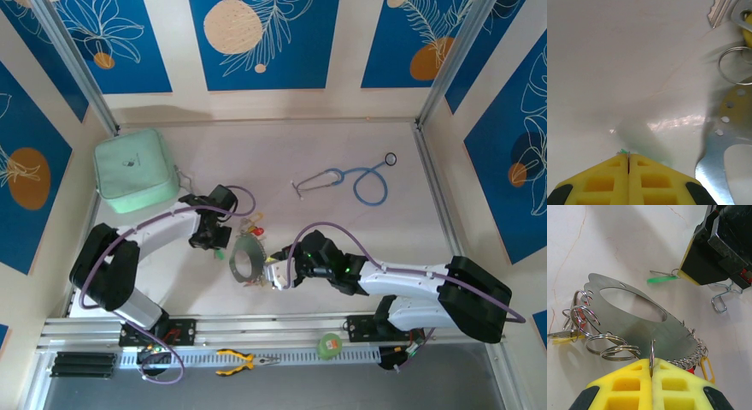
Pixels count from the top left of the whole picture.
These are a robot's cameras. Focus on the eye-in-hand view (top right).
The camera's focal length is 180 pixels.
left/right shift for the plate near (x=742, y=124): 0.066 m right.
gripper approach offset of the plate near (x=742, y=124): 0.019 m.
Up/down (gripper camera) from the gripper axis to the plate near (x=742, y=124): Up.
